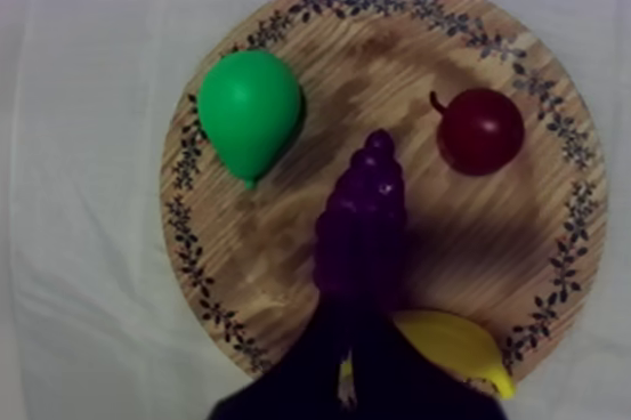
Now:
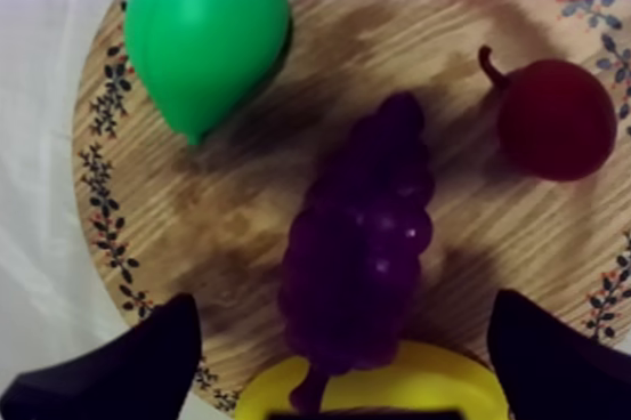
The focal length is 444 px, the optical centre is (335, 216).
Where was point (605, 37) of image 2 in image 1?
[515, 65]
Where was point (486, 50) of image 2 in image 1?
[434, 94]
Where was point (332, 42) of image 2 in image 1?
[333, 107]
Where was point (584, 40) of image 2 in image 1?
[500, 71]
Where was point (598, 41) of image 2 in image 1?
[510, 69]
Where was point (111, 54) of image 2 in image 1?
[184, 131]
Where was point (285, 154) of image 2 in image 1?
[312, 187]
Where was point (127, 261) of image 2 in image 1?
[205, 280]
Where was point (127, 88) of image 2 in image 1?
[198, 154]
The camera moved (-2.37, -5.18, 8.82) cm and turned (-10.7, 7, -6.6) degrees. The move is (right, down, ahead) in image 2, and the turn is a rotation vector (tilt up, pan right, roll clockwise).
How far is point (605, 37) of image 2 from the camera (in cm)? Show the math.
Same point in image 1: (515, 65)
Lens distortion: too large to triangulate
Depth by eye ≈ 16.2 cm
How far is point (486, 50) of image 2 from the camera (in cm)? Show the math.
Same point in image 1: (434, 94)
Lens distortion: too large to triangulate
Depth by eye ≈ 18.0 cm
